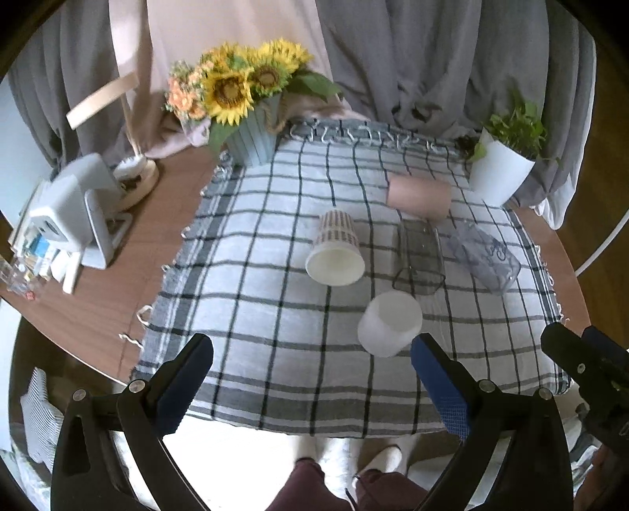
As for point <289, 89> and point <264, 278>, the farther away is point <289, 89>.
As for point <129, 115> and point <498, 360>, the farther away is point <129, 115>.
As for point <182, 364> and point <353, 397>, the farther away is point <353, 397>.
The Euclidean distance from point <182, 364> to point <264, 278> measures 253 mm.
